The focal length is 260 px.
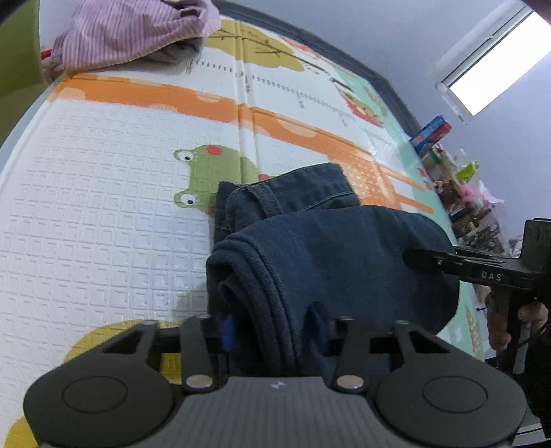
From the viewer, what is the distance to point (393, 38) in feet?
3.97

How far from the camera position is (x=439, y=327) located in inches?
8.16

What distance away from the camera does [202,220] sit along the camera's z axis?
0.24m

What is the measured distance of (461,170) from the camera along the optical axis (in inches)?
25.58

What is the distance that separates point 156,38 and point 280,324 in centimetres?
39.8

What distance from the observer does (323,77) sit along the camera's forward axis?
22.86 inches

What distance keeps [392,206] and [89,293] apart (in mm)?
457

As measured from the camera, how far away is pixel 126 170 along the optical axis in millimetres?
218

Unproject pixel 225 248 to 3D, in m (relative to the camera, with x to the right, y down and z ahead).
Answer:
(-0.027, 0.003, 0.141)

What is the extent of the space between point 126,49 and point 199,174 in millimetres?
254

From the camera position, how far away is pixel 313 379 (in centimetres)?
6.0

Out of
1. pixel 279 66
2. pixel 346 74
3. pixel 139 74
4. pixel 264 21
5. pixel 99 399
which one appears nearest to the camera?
pixel 99 399

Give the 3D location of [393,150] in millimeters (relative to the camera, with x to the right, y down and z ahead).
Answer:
(298, -234, 569)

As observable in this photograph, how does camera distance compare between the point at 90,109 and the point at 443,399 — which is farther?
the point at 90,109

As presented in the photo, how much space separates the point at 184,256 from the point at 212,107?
22.6 centimetres

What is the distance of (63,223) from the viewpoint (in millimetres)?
167

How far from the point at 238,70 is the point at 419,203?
18.39 inches

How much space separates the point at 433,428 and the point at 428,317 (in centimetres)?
20.0

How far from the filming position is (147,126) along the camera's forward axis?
251 millimetres

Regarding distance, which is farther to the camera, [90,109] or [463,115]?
[463,115]

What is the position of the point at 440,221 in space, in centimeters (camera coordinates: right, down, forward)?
(41.3, -5.5, 54.5)

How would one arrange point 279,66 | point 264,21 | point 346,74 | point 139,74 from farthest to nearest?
point 264,21 → point 346,74 → point 279,66 → point 139,74

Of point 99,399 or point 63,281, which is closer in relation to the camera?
point 99,399
